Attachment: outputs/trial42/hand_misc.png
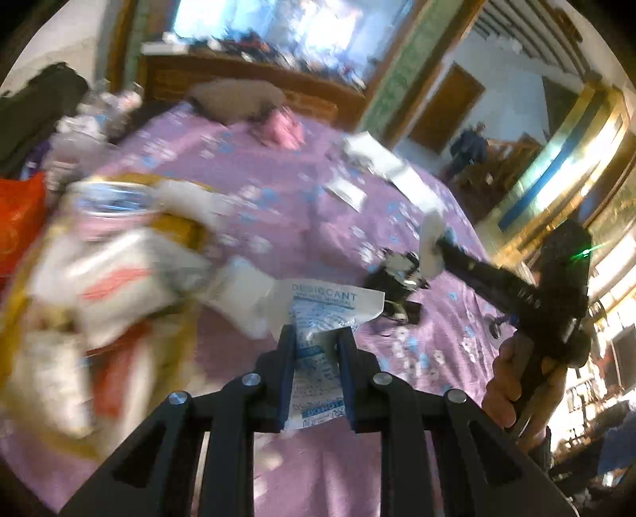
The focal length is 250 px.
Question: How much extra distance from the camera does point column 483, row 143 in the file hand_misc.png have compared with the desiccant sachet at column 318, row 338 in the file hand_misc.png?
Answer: Along the optical axis, point column 483, row 143 in the file hand_misc.png is offset behind the desiccant sachet at column 318, row 338 in the file hand_misc.png by 2.163 m.

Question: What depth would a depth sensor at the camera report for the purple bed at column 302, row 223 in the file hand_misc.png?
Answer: Measured from the camera, the purple bed at column 302, row 223 in the file hand_misc.png is 0.343 m away.

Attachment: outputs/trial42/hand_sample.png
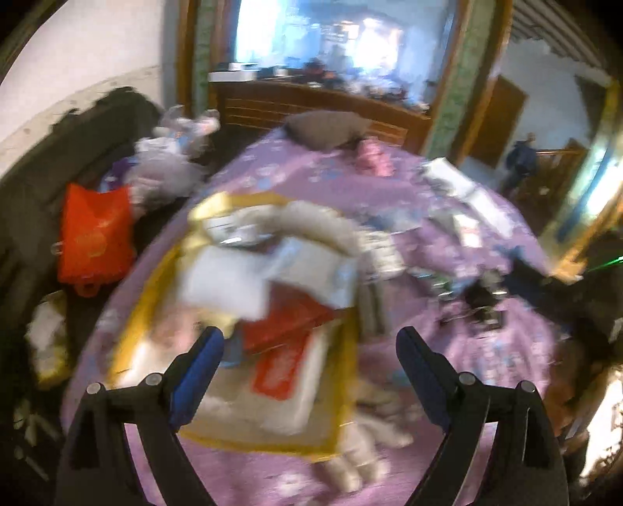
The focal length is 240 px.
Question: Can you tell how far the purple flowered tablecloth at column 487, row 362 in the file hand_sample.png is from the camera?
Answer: The purple flowered tablecloth at column 487, row 362 in the file hand_sample.png lies at roughly 0.241 m from the camera.

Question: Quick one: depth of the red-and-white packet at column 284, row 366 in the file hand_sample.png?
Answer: The camera is separated from the red-and-white packet at column 284, row 366 in the file hand_sample.png by 0.178 m.

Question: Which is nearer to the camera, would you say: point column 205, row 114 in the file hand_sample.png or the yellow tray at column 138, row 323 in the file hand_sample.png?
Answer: Point column 205, row 114 in the file hand_sample.png and the yellow tray at column 138, row 323 in the file hand_sample.png differ in depth, and the closer of them is the yellow tray at column 138, row 323 in the file hand_sample.png.

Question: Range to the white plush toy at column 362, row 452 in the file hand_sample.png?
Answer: The depth of the white plush toy at column 362, row 452 in the file hand_sample.png is 0.156 m.

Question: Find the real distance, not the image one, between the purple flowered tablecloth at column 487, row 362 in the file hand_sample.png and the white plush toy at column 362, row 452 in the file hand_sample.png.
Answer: In the real scene, the purple flowered tablecloth at column 487, row 362 in the file hand_sample.png and the white plush toy at column 362, row 452 in the file hand_sample.png are separated by 0.217 m, point to point.

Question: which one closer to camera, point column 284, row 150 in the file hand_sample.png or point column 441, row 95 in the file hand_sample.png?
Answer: When point column 284, row 150 in the file hand_sample.png and point column 441, row 95 in the file hand_sample.png are compared by distance to the camera, the closer is point column 284, row 150 in the file hand_sample.png.

